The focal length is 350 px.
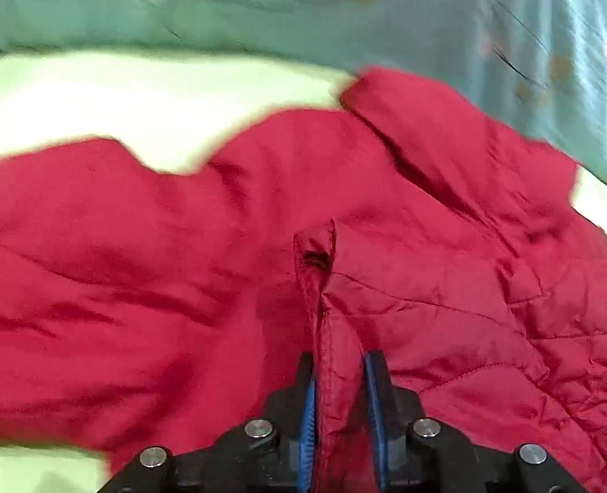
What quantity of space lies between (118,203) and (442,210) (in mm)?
207

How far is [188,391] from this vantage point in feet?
0.45

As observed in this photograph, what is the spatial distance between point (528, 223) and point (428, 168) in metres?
0.12

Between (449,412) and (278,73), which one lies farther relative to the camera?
(278,73)

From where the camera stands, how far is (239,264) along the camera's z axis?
0.16 meters

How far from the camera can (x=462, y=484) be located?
0.06 meters

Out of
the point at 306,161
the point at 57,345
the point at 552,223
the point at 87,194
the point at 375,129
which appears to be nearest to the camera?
the point at 57,345

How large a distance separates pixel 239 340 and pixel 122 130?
0.18 m

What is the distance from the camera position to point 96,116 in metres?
0.22

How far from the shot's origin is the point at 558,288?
0.17m

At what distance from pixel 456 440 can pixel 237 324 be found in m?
0.10

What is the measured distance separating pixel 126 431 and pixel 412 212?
20.9 cm

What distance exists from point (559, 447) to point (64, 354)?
252 millimetres

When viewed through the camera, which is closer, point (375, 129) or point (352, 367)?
point (352, 367)

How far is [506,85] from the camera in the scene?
1.025 feet

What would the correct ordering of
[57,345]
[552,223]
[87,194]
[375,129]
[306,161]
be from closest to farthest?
[57,345] < [87,194] < [306,161] < [375,129] < [552,223]

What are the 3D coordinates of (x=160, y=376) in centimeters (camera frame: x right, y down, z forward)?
(-6.3, 5.4, 13.4)

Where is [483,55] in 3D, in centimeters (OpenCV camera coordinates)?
(17.9, -20.4, 28.9)

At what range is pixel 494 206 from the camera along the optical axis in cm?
25.3

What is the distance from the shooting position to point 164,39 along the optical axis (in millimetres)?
272

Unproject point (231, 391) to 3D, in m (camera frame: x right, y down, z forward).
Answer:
(-0.031, 0.060, 0.135)

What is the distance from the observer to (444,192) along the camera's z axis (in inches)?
9.37

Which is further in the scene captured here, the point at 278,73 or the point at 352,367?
the point at 278,73
